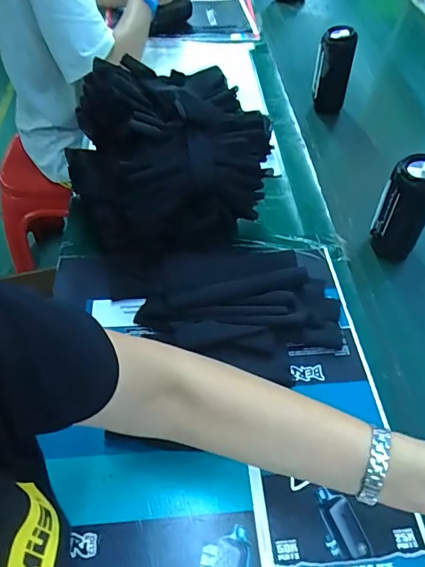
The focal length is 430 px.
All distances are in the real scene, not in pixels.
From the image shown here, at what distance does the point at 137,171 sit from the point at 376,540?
0.433 m

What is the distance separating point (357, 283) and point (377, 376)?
0.447 feet

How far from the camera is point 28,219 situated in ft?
3.670

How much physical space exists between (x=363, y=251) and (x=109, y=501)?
1.506 ft

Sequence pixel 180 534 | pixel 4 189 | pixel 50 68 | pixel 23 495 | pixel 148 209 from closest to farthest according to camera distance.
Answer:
pixel 23 495
pixel 180 534
pixel 148 209
pixel 50 68
pixel 4 189

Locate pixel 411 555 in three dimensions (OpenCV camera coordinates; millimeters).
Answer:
(178, 244, 387)

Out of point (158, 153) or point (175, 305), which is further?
point (175, 305)

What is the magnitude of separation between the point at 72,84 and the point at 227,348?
595 millimetres

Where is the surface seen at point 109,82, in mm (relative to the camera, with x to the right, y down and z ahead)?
(-111, -215, 463)

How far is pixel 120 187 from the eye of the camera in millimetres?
503

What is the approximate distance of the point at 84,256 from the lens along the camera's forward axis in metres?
0.579

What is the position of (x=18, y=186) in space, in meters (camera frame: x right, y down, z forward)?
(-0.493, -0.247, 1.101)

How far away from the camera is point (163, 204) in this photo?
19.99 inches

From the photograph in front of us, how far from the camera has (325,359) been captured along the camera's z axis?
1.673ft

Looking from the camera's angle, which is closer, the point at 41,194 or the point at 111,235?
the point at 111,235

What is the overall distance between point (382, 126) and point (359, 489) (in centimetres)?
77.7

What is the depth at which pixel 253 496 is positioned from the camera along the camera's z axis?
0.411 meters

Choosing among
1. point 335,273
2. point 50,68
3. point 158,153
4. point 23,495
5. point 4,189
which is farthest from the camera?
point 4,189

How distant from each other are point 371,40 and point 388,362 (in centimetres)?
104.0

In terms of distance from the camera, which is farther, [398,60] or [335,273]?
[398,60]

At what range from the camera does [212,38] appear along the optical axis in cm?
94.3

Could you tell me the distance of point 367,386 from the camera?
0.488 meters

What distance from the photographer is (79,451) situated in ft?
1.403
